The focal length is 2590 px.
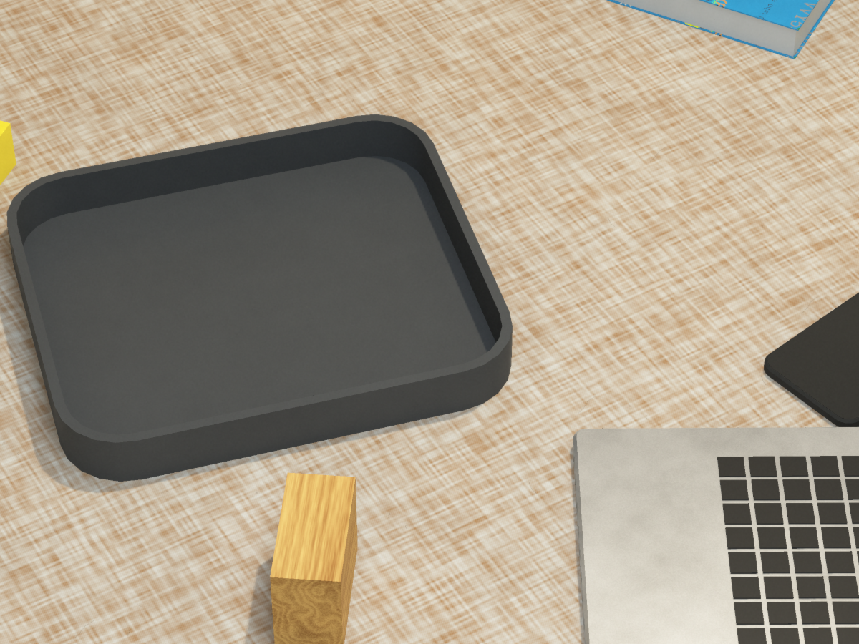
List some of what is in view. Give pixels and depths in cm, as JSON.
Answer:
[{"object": "block", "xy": [314, 559], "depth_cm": 146.2}]

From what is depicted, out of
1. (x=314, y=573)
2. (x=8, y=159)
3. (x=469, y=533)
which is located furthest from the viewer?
(x=8, y=159)

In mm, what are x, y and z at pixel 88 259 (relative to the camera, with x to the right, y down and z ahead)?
(-227, -42, 1724)

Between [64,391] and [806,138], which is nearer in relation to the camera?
[64,391]

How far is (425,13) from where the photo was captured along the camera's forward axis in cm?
191.6

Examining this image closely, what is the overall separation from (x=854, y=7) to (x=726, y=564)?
0.56m

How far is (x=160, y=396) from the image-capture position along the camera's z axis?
1.64 metres

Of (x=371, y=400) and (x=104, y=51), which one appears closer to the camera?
(x=371, y=400)

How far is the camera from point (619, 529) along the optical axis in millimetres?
1544

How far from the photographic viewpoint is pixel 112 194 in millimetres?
1756

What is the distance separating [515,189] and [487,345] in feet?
0.51

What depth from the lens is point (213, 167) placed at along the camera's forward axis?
1.77 meters

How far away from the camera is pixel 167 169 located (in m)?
1.76

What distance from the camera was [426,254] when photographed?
5.667 ft

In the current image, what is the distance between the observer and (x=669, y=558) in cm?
152.8

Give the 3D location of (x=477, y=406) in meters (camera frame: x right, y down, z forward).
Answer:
(0.030, 0.053, 1.633)

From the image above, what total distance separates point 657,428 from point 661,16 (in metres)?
0.43

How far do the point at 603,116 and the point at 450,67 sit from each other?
12.1 centimetres
